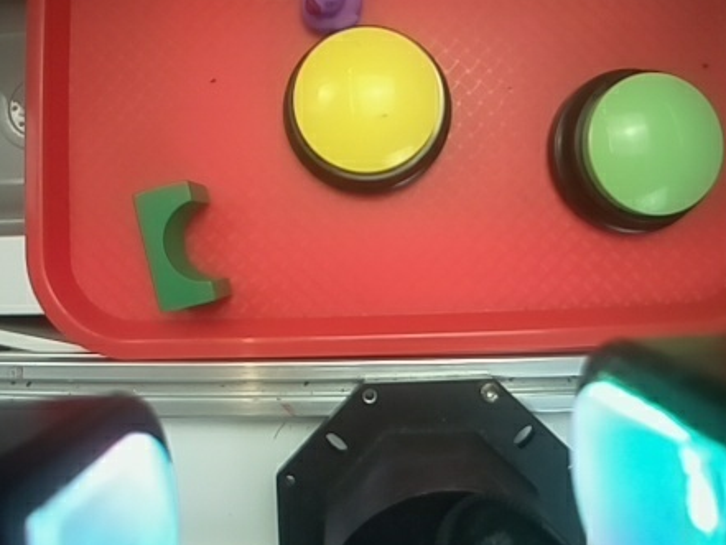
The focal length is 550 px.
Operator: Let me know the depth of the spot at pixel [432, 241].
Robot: 30.6 centimetres
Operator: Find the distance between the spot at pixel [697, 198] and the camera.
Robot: 27.1 centimetres
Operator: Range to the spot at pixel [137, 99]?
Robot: 30.8 centimetres
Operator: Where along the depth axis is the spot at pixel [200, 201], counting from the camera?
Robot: 29.6 centimetres
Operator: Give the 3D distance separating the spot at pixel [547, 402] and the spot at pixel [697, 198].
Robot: 13.7 centimetres
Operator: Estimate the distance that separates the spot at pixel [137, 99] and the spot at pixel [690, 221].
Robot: 32.7 centimetres
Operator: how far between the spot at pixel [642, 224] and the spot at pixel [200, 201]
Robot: 24.2 centimetres
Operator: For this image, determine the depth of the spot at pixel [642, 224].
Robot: 28.8 centimetres
